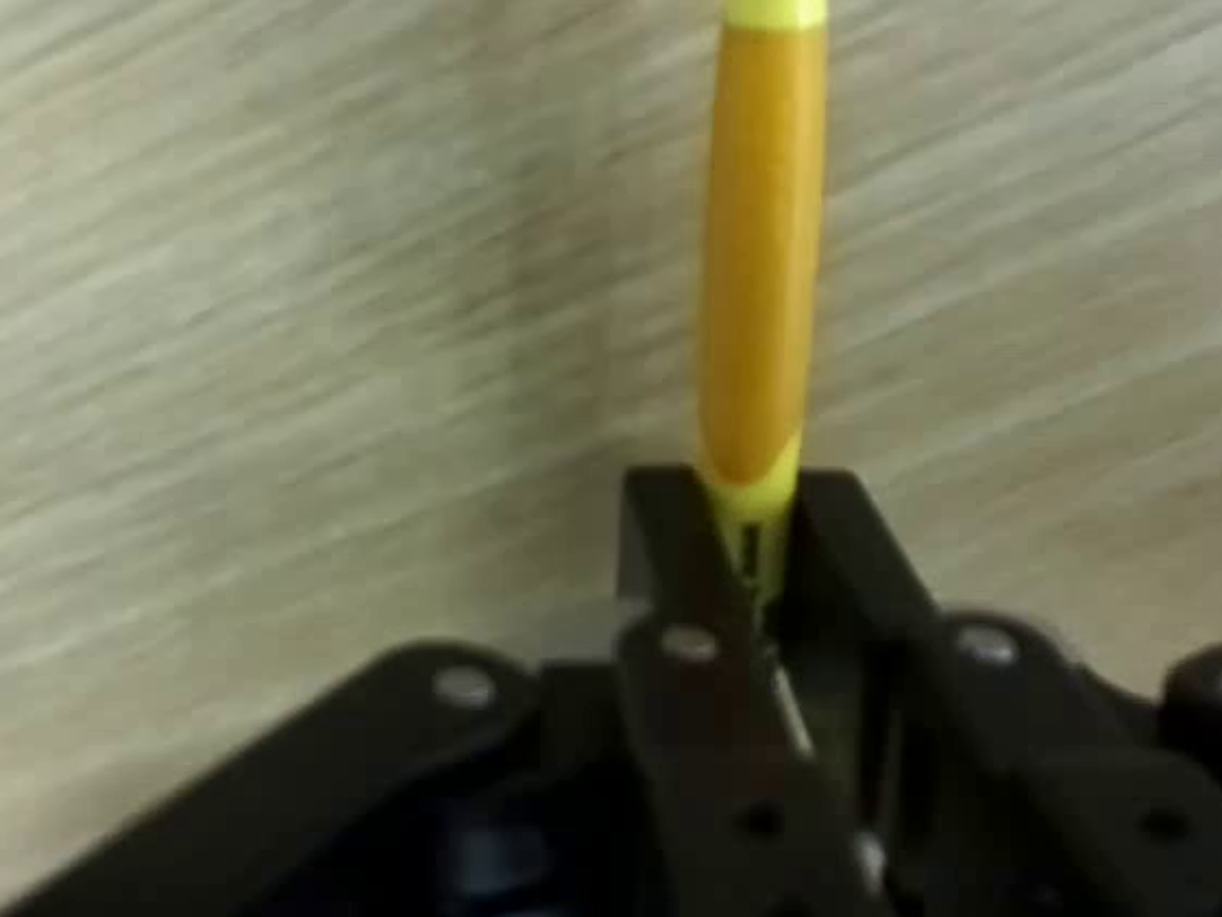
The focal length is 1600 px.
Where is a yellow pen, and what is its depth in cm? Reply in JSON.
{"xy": [770, 44], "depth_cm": 13.9}
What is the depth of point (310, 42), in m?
0.162
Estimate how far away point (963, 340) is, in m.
0.179
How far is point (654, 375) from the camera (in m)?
0.179
